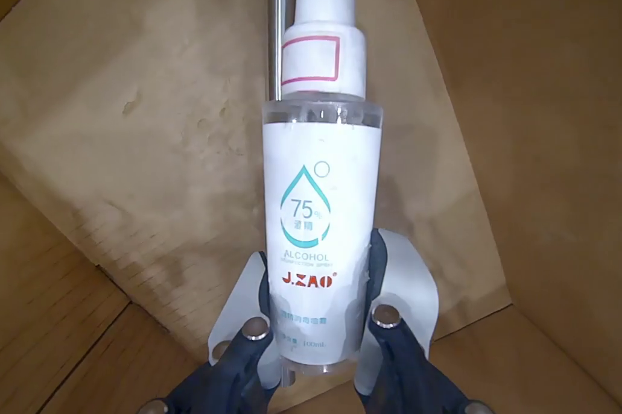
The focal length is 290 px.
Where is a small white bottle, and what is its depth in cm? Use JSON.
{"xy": [323, 131], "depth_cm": 8.3}
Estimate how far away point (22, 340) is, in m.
0.12
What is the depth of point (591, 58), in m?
0.07
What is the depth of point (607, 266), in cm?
9.9
